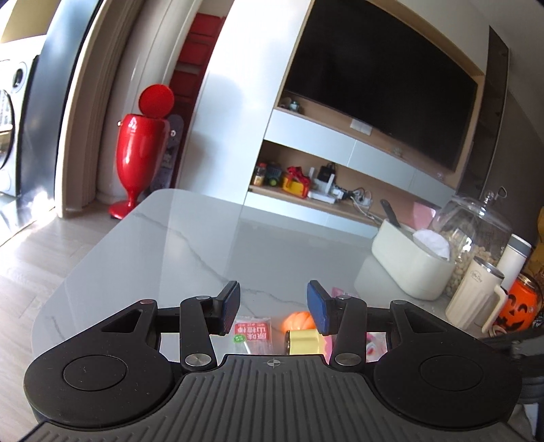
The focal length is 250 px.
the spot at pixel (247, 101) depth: 137.9 cm
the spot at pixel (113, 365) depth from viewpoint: 5.1 cm
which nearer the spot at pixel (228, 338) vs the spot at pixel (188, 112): the spot at pixel (228, 338)
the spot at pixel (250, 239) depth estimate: 50.6 cm
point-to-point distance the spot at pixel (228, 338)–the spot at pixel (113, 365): 22.0 cm
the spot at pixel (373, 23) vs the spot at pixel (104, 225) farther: the spot at pixel (373, 23)
